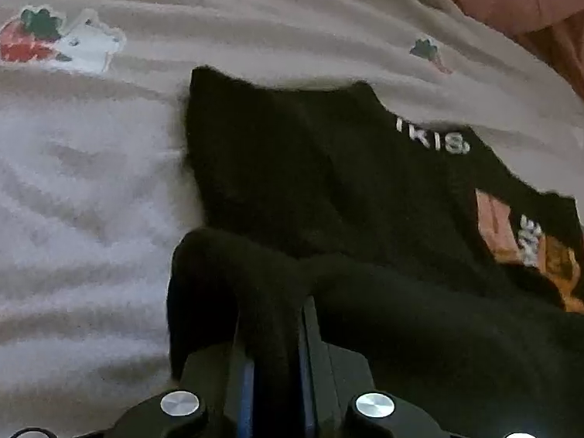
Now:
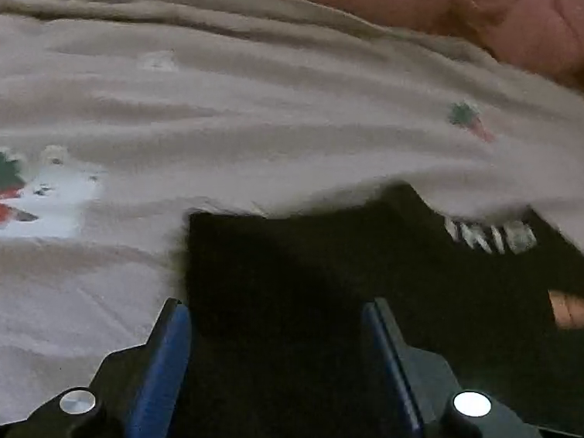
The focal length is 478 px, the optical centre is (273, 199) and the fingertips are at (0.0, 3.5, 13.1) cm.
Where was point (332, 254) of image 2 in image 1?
[304, 118]
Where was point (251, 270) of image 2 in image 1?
[240, 113]
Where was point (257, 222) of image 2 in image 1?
[246, 85]
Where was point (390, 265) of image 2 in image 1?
[348, 136]
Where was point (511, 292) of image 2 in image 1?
[444, 181]
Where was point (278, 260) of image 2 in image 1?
[261, 109]
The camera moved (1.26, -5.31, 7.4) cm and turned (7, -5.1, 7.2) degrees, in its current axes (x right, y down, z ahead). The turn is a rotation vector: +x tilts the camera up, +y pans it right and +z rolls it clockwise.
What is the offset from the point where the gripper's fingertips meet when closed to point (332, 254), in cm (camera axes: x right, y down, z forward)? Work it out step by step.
Match in image 1: (304, 118)
Lens distortion: small
Corrected for the turn = (304, 118) rotated by (-7, 5.1, -7.2) degrees = (340, 171)
Disparity in y = 171 - 254 = -83 px
Pixels from centre = 171 - 199 = -28 px
Depth = (focal length · move down - pixels from centre · move ahead) / disparity = (478 · (-5.31) - (-28) · 7.4) / (-83) = (-2538.18 - (-207.2)) / (-83) = -2330.98 / (-83) = 28.1 cm
Right of the camera = (x - centre x) · depth / focal length = (332 - 273) · 28.1 / 478 = 3.5 cm
Down from the camera = (y - centre y) · depth / focal length = (254 - 199) · 28.1 / 478 = 3.2 cm
From the fingertips = (right, down, depth) - fingertips = (3.5, 3.2, 28.1) - (0.0, 3.5, 13.1) = (3.5, -0.3, 15.0) cm
Between the fingers? no
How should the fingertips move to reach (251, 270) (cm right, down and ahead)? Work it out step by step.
Match in image 1: (240, 113)
Lens distortion: small
Corrected for the turn = (240, 113) rotated by (-7, 5.1, -7.2) degrees = (276, 174)
Disparity in y = 174 - 270 = -96 px
Pixels from centre = 174 - 199 = -25 px
Depth = (focal length · move down - pixels from centre · move ahead) / disparity = (478 · (-5.31) - (-25) · 7.4) / (-96) = (-2538.18 - (-185)) / (-96) = -2353.18 / (-96) = 24.5 cm
Right of the camera = (x - centre x) · depth / focal length = (251 - 273) · 24.5 / 478 = -1.1 cm
Down from the camera = (y - centre y) · depth / focal length = (270 - 199) · 24.5 / 478 = 3.6 cm
From the fingertips = (right, down, depth) - fingertips = (-1.1, 3.6, 24.5) - (0.0, 3.5, 13.1) = (-1.1, 0.1, 11.4) cm
Between the fingers? no
